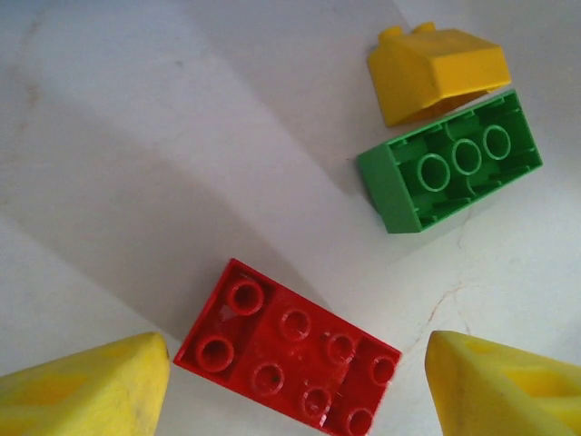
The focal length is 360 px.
<question>If the gripper ignored the item closer to the image's top edge, which of the green lego seen at (424,174) or the yellow lego seen at (428,72) would it pick?</question>
<answer>The green lego.</answer>
<question>Suppose the arm on whichever side of the frame is closer handles the green lego seen at (424,174). Is that the right-side arm?</question>
<answer>Yes.</answer>
<question>In standard image coordinates, is the x value of the yellow lego seen at (428,72) less than half the image width?</question>
<answer>No.</answer>
